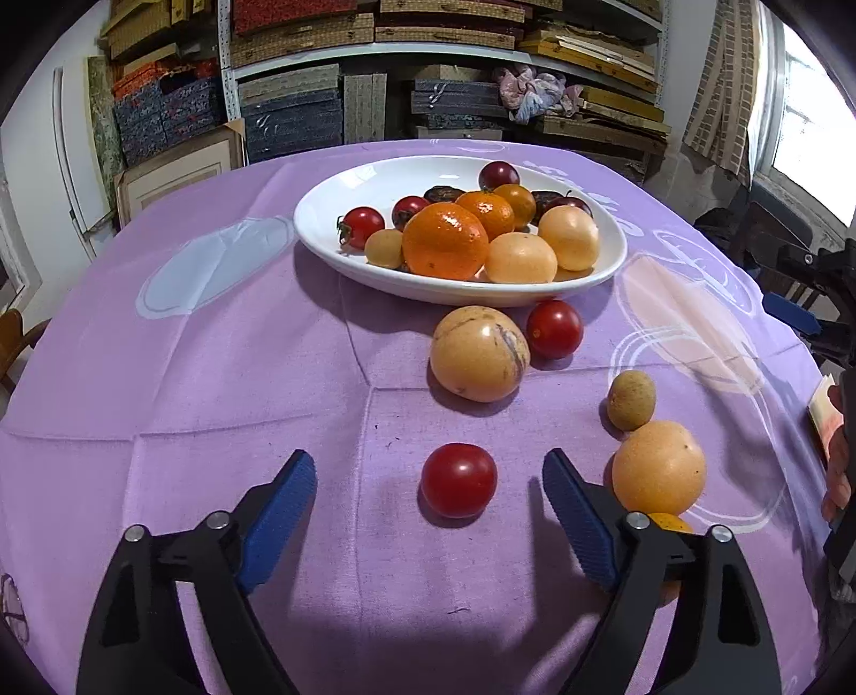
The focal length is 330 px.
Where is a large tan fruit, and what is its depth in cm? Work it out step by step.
Location: (479, 354)
Opposite edges: (435, 330), (522, 377)
Apparent span = sqrt((522 - 435)**2 + (377 - 330)**2) = 99 px
Real span ~ 4.3 cm
Depth = focal length * real span / apparent span = 330 * 4.3 / 99 = 14.3 cm
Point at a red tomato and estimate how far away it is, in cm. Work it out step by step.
Location: (554, 329)
Opposite edges: (544, 301), (564, 358)
Apparent span = sqrt((564 - 544)**2 + (358 - 301)**2) = 60 px
Real span ~ 3.0 cm
Depth = focal length * real span / apparent span = 330 * 3.0 / 60 = 16.5 cm
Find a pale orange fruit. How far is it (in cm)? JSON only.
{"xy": [659, 466], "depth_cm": 9.9}
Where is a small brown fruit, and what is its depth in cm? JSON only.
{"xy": [632, 393], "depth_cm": 12.9}
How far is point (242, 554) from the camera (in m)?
0.057
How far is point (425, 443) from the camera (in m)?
0.137
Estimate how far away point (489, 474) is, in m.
0.106
